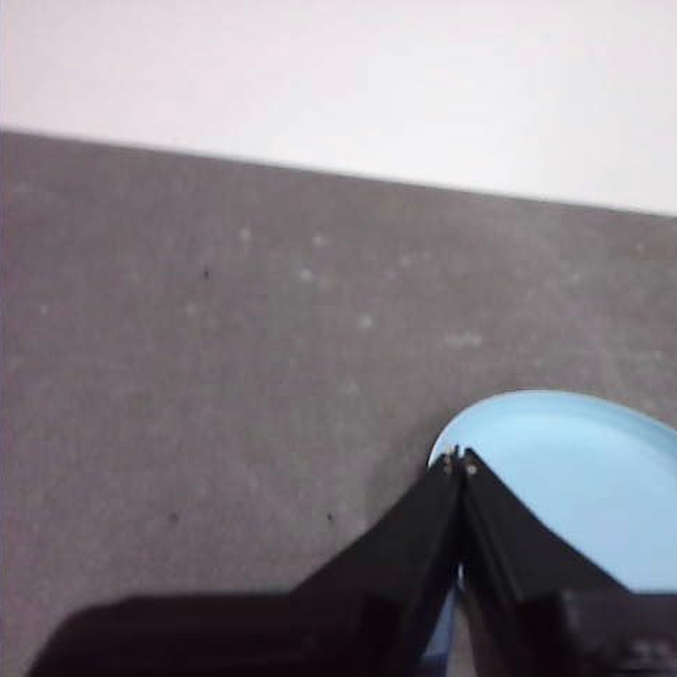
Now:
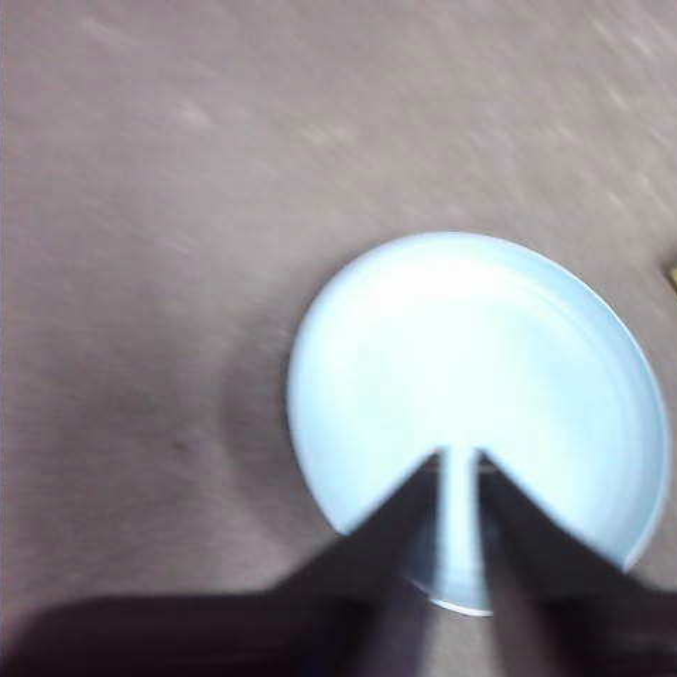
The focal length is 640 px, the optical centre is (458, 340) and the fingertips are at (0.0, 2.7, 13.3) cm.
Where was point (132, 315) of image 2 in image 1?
[308, 427]
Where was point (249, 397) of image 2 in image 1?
[389, 494]
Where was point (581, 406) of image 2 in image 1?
out of view
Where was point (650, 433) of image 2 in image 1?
out of view
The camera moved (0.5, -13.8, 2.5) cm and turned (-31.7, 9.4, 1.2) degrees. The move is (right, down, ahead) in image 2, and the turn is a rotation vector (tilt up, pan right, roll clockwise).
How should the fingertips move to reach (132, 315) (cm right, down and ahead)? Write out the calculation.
Match in image 1: (308, 427)
Lens distortion: small
Corrected for the turn = (308, 427) rotated by (31.7, -9.4, -1.2) degrees = (169, 54)
Disparity in y = 54 − 315 = -261 px
Pixels from centre = 54 − 340 = -286 px
Depth = (focal length × move down − pixels from centre × move ahead) / disparity = (640 × (-13.8) − (-286) × 2.5) / (-261) = (-8832 − (-715)) / (-261) = -8117 / (-261) = 31.1 cm
Right of the camera = (x − centre x) × depth / focal length = (132 − 458) × 31.1 / 640 = -15.8 cm
Down from the camera = (y − centre y) × depth / focal length = (315 − 340) × 31.1 / 640 = -1.2 cm
Offset = (right, down, depth) − fingertips = (-15.8, -1.2, 31.1) − (0.0, 2.7, 13.3) = (-15.8, -3.9, 17.8) cm
If I closed now, would that point be between the fingertips? no
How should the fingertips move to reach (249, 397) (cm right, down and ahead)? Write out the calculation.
Match in image 1: (389, 494)
Lens distortion: small
Corrected for the turn = (389, 494) rotated by (31.7, -9.4, -1.2) degrees = (274, 131)
Disparity in y = 131 − 397 = -266 px
Pixels from centre = 131 − 340 = -209 px
Depth = (focal length × move down − pixels from centre × move ahead) / disparity = (640 × (-13.8) − (-209) × 2.5) / (-266) = (-8832 − (-522.5)) / (-266) = -8309.5 / (-266) = 31.2 cm
Right of the camera = (x − centre x) × depth / focal length = (249 − 458) × 31.2 / 640 = -10.2 cm
Down from the camera = (y − centre y) × depth / focal length = (397 − 340) × 31.2 / 640 = 2.8 cm
Offset = (right, down, depth) − fingertips = (-10.2, 2.8, 31.2) − (0.0, 2.7, 13.3) = (-10.2, 0.1, 17.9) cm
If I closed now, would that point be between the fingertips? no
